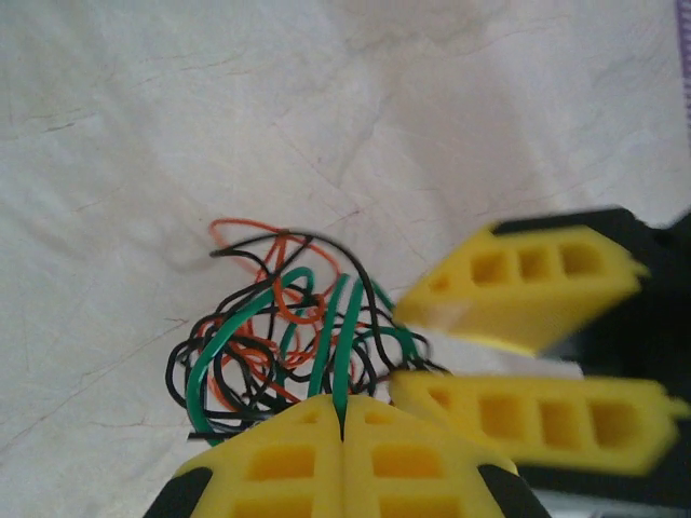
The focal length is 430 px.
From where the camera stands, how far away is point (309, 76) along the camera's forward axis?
0.196 meters

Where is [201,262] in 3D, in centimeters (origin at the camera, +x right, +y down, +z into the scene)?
(-5.5, 0.1, 16.7)

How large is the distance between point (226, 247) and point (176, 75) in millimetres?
69

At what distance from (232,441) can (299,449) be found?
0.46 inches

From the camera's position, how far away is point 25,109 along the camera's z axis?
0.136m

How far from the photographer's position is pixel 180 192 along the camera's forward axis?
0.536 ft

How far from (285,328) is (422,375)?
3.48 inches

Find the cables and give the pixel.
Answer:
(275, 324)

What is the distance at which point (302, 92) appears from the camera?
0.637ft

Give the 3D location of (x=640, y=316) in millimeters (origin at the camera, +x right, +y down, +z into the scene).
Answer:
(84, 16, 116)

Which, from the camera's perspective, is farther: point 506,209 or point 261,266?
point 506,209

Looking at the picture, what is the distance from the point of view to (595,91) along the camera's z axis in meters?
0.350

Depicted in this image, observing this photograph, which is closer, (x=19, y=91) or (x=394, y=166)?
(x=19, y=91)

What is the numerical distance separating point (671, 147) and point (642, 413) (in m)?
0.473

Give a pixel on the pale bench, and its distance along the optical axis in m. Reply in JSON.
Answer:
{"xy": [216, 108], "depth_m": 0.171}

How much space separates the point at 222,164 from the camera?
173 millimetres

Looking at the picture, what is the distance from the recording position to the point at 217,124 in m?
0.172

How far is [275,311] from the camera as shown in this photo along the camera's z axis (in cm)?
18.1

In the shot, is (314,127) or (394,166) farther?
(394,166)
